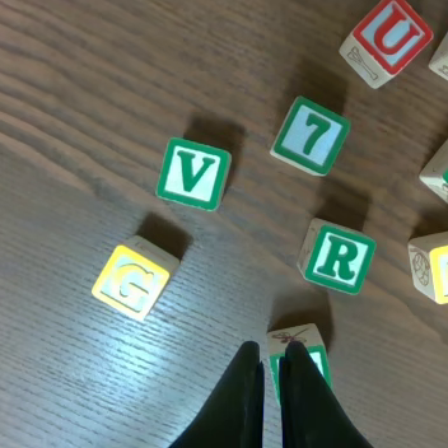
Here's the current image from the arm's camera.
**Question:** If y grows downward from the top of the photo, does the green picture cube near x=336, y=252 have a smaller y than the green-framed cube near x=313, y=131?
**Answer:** No

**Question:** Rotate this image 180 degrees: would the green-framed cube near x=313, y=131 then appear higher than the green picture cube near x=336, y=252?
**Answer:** No

